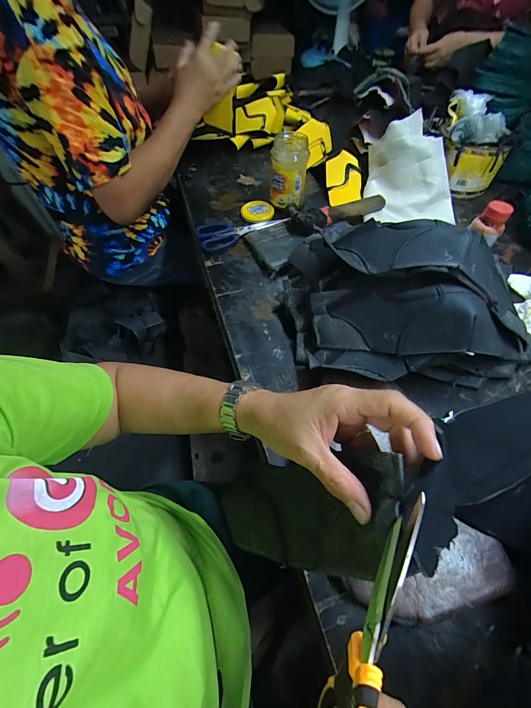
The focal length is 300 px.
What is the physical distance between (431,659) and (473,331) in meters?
0.324

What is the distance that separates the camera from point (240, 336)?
0.478 m

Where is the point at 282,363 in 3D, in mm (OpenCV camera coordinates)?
(25, 14, 458)

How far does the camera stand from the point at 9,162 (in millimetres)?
1439

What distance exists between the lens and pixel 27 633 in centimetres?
16.0

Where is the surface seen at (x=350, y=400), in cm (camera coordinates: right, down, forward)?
(6.2, 3.4, 22.0)

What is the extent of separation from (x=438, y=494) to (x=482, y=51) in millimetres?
1032

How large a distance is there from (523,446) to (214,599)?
36.0 centimetres

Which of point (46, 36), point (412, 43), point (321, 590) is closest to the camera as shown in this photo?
point (321, 590)

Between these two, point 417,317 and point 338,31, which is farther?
point 338,31

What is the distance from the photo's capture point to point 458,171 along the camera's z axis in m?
0.633

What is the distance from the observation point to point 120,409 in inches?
13.04

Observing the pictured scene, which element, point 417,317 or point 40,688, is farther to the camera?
point 417,317

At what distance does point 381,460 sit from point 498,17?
139.2 centimetres

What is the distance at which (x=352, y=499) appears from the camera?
207mm

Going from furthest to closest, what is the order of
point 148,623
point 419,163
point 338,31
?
point 338,31 > point 419,163 > point 148,623

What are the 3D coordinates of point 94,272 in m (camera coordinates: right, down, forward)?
(-0.472, -0.225, 0.829)

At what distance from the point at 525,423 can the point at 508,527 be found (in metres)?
0.111

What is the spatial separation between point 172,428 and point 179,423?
0.052 feet

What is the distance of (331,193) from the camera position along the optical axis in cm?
68.0

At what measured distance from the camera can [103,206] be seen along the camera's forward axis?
608mm

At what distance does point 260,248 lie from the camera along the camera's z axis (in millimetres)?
600

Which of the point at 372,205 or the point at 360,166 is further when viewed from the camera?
the point at 360,166
